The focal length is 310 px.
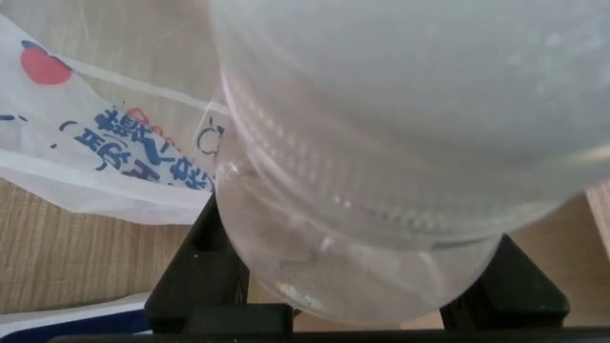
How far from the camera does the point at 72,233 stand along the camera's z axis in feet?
0.64

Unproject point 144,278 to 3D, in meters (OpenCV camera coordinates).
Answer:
(-0.109, 0.074, 0.213)

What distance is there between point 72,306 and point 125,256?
1.50 inches

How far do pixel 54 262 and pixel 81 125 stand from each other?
0.09 m

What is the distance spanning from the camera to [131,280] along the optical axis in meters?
0.21

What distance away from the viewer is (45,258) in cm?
18.2

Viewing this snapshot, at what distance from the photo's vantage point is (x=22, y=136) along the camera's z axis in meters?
0.14

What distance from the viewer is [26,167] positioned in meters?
0.13

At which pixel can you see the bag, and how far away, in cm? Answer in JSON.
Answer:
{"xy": [105, 143], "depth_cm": 22.0}

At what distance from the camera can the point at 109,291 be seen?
197 millimetres

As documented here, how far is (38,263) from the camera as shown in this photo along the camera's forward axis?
0.588ft

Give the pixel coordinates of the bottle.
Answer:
[382, 163]

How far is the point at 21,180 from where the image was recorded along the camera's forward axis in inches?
5.14

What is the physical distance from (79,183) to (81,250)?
82 mm

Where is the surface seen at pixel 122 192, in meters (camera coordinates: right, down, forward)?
(-0.088, 0.011, 0.150)

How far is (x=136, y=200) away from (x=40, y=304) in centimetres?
9.0
